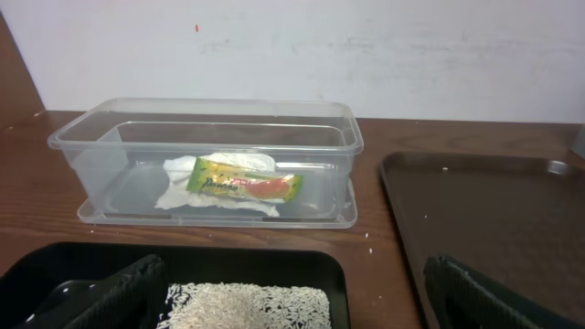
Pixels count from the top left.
Turning the camera which way, left or right, would succeed in moving the brown serving tray at pixel (488, 210) toward the centre of the frame? Right.
What sign is the black tray at pixel (64, 265)'s horizontal offset from centre if rightward counts as positive, negative or positive? Negative.
